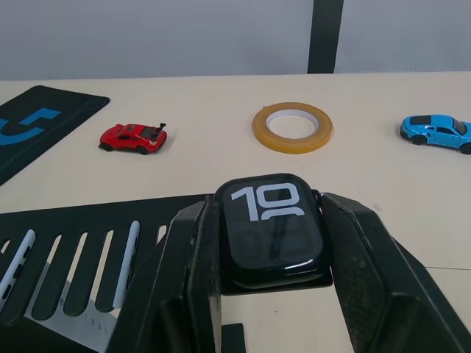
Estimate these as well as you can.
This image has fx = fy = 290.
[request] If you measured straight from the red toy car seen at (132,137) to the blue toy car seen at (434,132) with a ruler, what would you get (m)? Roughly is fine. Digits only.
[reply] 0.41
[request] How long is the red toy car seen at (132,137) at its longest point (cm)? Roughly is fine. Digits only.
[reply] 10
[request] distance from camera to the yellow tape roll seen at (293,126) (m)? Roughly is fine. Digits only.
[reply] 0.44
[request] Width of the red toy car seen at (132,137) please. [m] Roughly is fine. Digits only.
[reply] 0.04
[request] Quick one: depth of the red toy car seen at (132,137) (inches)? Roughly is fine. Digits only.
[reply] 16
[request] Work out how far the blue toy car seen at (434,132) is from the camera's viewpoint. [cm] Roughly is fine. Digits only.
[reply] 38
